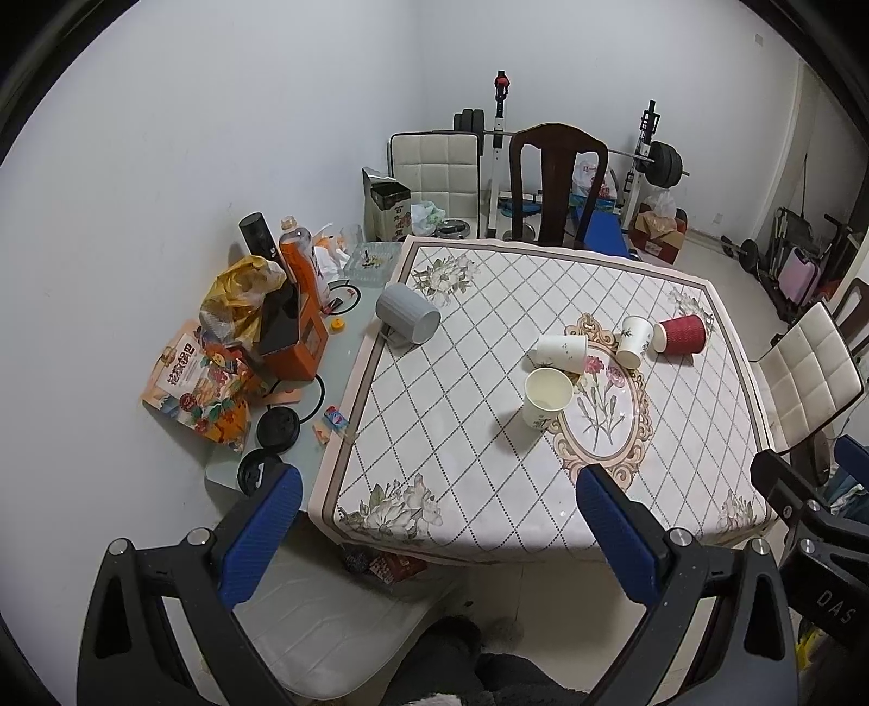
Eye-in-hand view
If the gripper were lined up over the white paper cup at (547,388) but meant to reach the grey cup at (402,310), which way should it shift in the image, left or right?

left

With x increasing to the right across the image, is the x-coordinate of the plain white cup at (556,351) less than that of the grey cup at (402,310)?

no

